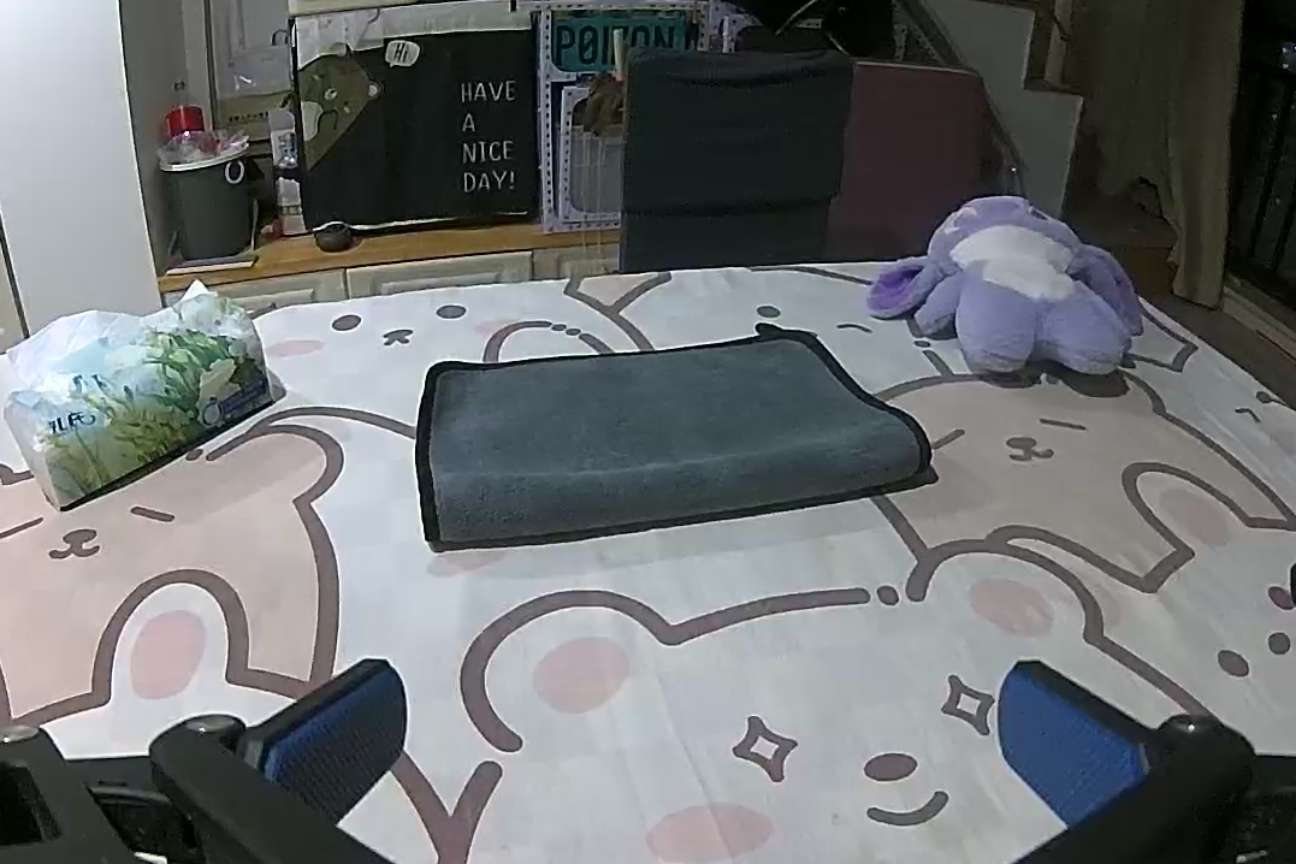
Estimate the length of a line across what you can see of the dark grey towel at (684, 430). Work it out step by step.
True span ≈ 30.2 cm
Edge pixels: (417, 460), (893, 408)
Span in the image = √((893 − 417)² + (460 − 408)²) = 479 px
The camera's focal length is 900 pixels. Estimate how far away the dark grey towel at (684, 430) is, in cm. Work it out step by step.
Distance from the camera = focal length × true span / span in the image = 900 × 30.2 / 479 = 56.7 cm
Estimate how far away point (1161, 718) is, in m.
0.396
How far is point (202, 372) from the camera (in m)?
0.523
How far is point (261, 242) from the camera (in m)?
2.145
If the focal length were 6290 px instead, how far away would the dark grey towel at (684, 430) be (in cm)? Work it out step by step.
Distance from the camera = focal length × true span / span in the image = 6290 × 30.2 / 479 = 396.6 cm
